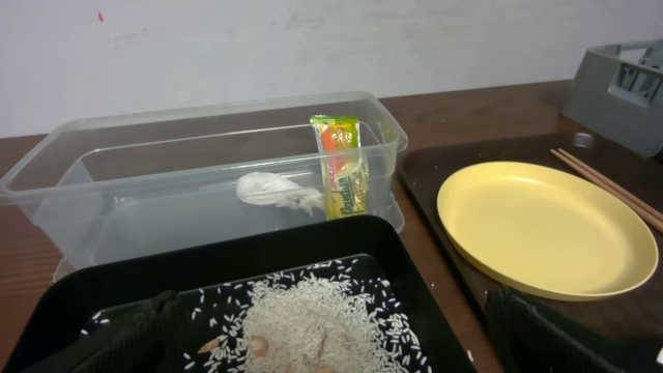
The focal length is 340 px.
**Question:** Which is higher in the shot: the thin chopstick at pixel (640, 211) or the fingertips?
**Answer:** the thin chopstick at pixel (640, 211)

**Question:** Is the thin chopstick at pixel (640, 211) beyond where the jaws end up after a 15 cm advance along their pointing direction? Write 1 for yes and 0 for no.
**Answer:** 1

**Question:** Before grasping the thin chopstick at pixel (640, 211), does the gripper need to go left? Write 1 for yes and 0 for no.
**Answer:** 0

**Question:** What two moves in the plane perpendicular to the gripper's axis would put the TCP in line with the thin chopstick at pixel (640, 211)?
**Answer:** right: 31.2 cm and down: 10.0 cm

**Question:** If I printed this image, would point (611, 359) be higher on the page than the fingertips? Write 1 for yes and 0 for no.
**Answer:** 0

